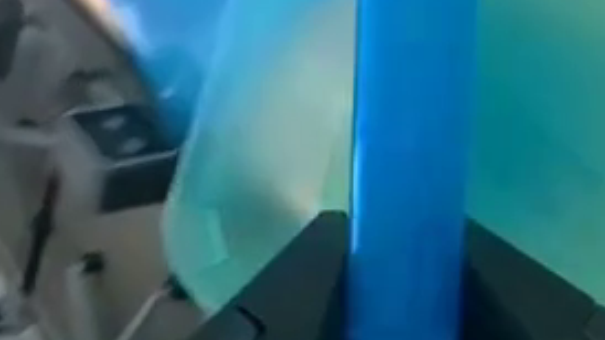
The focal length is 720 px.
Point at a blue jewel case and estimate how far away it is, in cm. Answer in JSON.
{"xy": [407, 76], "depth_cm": 8.0}
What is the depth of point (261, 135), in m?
0.305
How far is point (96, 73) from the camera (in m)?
0.388
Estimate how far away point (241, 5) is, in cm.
30.6
